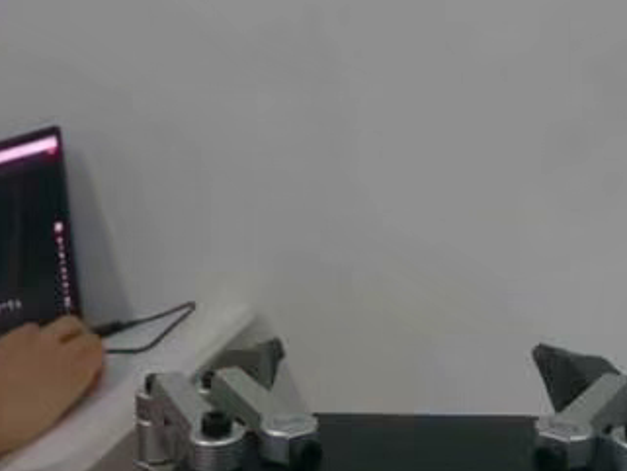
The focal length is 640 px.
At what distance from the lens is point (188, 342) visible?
66.5 cm

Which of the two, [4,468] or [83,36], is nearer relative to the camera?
[4,468]

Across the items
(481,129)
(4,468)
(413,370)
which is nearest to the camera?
(4,468)

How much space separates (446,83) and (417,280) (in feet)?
0.701

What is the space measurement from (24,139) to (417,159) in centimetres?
44.9

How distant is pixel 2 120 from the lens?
31.73 inches

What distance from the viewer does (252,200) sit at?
733mm

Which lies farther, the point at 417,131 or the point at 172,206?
the point at 172,206

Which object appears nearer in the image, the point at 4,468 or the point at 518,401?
the point at 4,468

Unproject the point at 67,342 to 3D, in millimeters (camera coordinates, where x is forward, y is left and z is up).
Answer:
(567, 203, -88)

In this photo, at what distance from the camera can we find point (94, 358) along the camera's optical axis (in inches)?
22.44

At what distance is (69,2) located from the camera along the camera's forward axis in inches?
29.57

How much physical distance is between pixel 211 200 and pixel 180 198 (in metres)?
0.038

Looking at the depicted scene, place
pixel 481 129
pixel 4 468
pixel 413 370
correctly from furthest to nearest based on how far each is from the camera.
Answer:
pixel 413 370
pixel 481 129
pixel 4 468

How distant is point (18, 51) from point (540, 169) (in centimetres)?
61.3

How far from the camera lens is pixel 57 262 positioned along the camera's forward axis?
748mm

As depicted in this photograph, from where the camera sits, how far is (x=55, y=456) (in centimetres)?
45.7

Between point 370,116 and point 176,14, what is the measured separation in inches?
9.63

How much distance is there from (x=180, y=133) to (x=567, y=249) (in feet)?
1.456

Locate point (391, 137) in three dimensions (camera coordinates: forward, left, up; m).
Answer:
(0.676, -0.084, 0.104)

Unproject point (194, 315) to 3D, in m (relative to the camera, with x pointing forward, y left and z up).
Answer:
(0.748, 0.131, -0.089)

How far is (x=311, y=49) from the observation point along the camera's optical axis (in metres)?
0.682

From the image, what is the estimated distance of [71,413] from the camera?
1.779 ft
